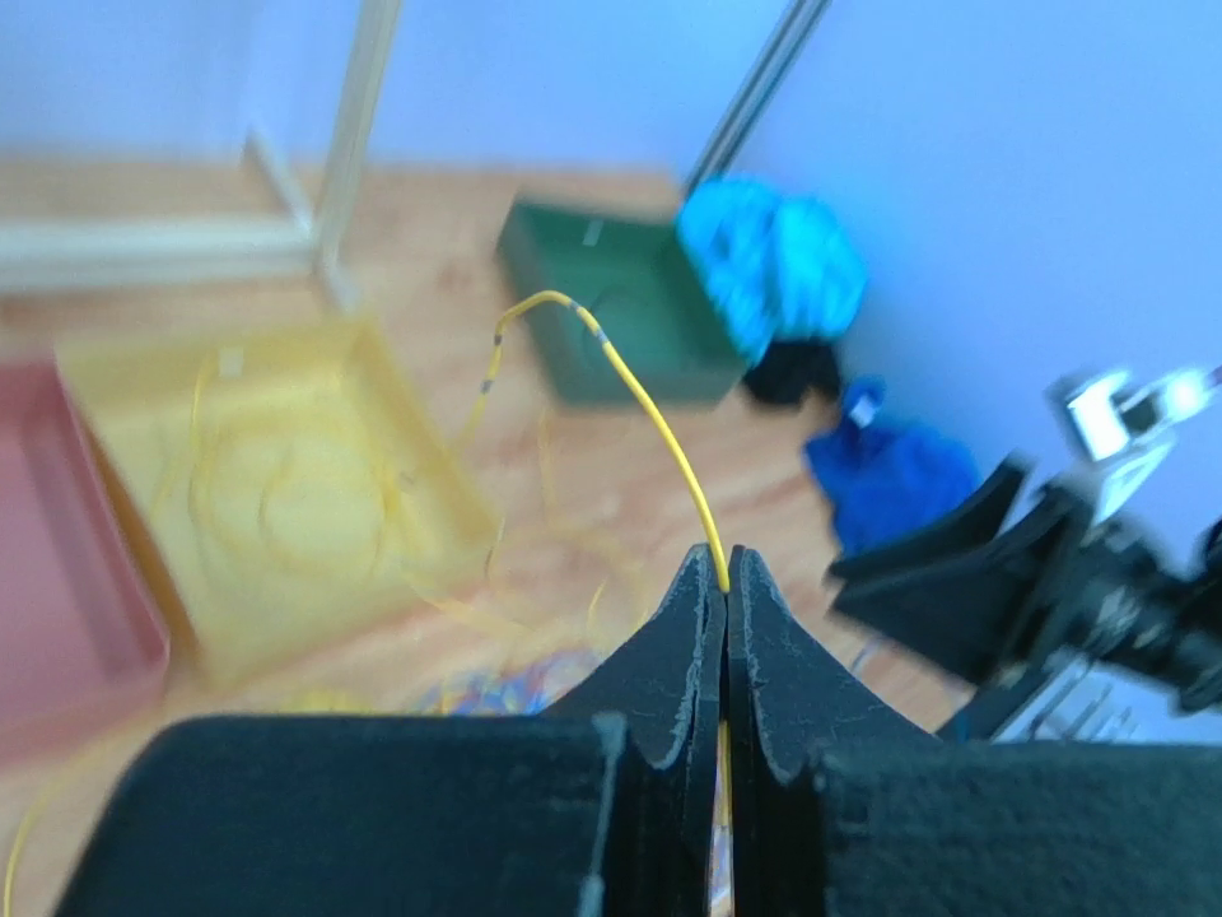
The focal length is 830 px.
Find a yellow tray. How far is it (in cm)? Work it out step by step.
Pixel: (308, 520)
Opposite edges: (231, 332), (353, 631)
Apparent size = √((353 - 231)² + (631 - 332)²) = 323 px
Real size ≈ 20.8 cm
Depth = focal length · real size / apparent size = 830 · 20.8 / 323 = 53.4 cm
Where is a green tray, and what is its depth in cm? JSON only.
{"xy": [609, 259], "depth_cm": 85.1}
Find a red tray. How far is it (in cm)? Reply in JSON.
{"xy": [37, 645], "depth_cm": 42.5}
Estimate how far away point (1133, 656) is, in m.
0.389
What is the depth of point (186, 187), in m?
0.645
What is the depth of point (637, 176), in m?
0.994
